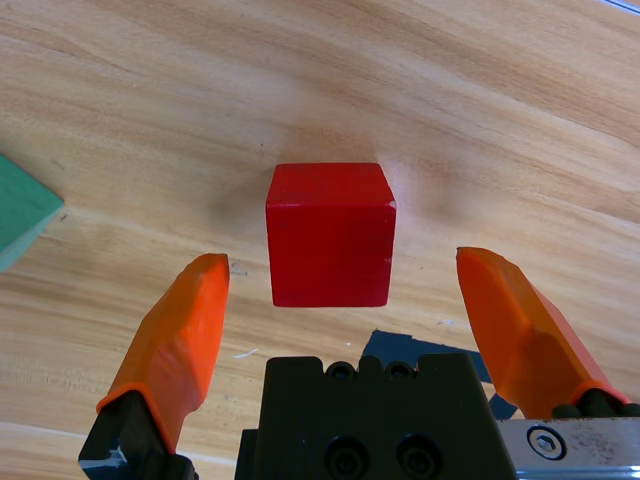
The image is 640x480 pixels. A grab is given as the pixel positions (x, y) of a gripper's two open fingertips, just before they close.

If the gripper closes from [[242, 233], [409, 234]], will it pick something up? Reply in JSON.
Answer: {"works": true}

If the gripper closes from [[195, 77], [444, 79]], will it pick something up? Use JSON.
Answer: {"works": false, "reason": "misses"}

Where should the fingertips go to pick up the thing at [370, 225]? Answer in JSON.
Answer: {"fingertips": [[247, 219], [405, 218]]}

